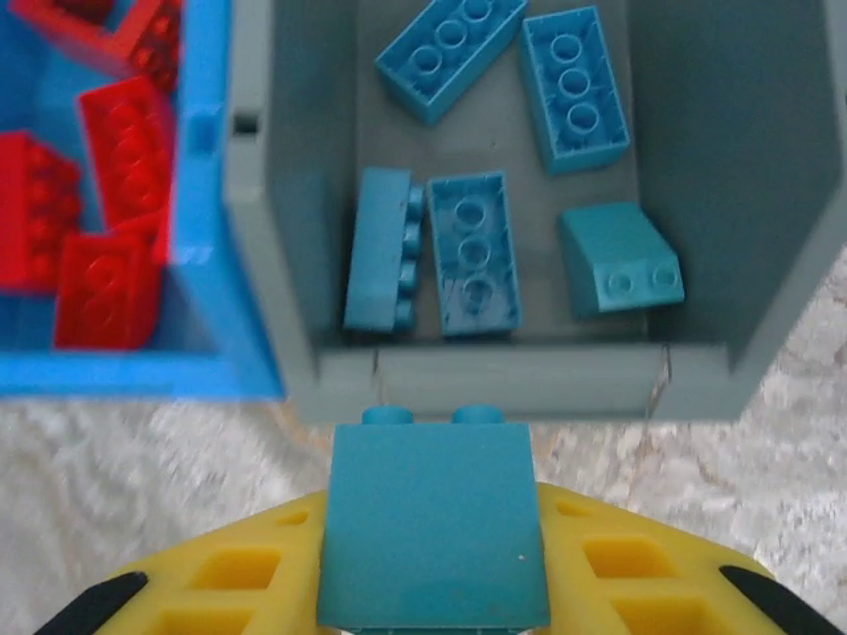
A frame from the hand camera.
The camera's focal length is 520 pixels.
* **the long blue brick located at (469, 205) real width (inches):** 1.3
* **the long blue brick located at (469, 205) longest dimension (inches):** 2.5
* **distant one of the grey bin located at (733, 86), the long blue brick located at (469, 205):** long blue brick
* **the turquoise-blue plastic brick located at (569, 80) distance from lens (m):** 0.219
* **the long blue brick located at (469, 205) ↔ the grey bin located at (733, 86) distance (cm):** 9.7
